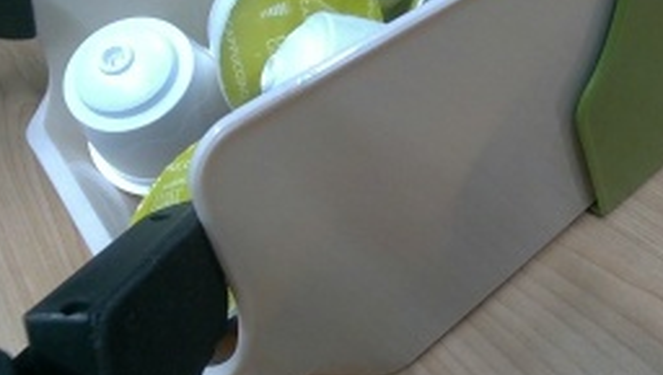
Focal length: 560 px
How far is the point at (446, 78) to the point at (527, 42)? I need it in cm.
2.4 cm
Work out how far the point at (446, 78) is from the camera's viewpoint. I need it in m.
0.095 m
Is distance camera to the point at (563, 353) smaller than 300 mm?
yes
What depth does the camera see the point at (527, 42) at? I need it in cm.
10.7 cm
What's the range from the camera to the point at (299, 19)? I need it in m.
0.140 m
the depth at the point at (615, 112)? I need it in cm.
14.8 cm
